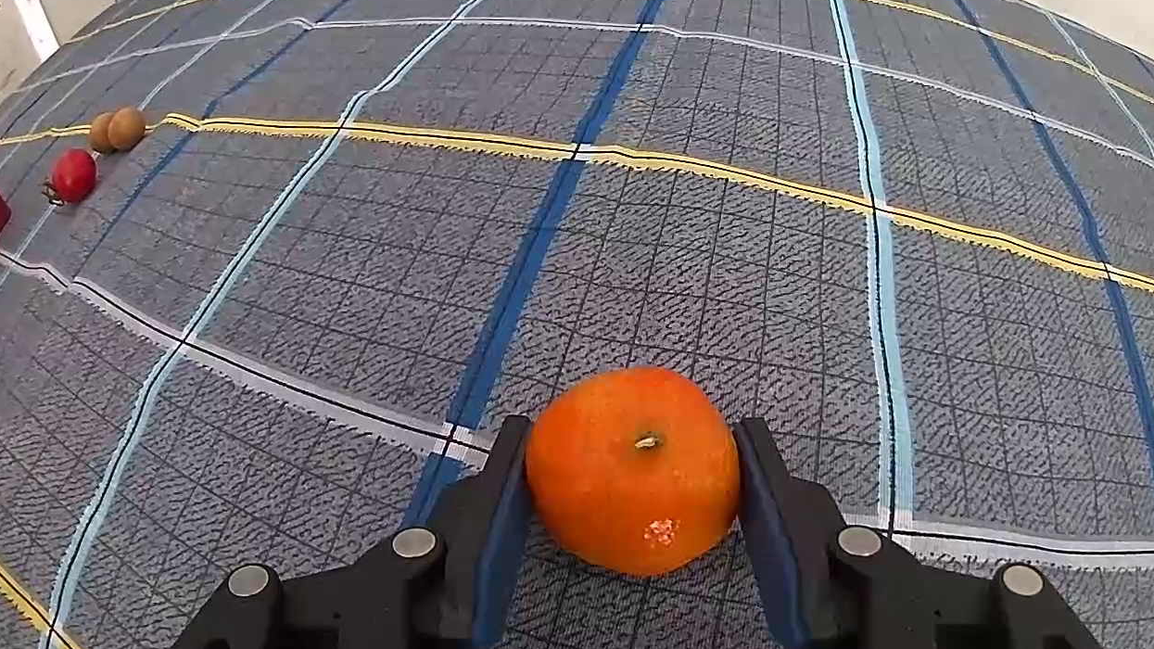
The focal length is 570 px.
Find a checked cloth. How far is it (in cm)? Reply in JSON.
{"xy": [729, 180], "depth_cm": 18.7}
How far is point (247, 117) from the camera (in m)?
0.225
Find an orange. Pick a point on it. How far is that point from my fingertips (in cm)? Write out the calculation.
Where the fingertips would meet: pixel (636, 445), depth ≈ 12.9 cm
Orange: pixel (633, 469), depth ≈ 9.3 cm
Ahead = object depth - fingertip depth = 9.3 - 12.9 = -3.6 cm
Right of the fingertips ≈ -0.1 cm
Down from the fingertips ≈ -0.6 cm
Straight-line distance = √(ahead² + right² + down²) = √((-3.6)² + (-0.1)² + (-0.6)²) = 3.7 cm
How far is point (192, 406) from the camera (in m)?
0.128
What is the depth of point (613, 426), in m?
0.098
